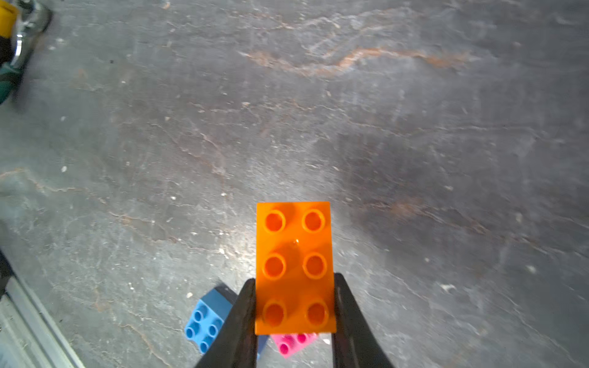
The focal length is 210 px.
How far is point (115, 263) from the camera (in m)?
0.226
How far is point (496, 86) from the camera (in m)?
0.134
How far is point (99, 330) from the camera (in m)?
0.230
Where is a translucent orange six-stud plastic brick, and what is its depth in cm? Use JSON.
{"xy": [293, 246], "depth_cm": 8.6}
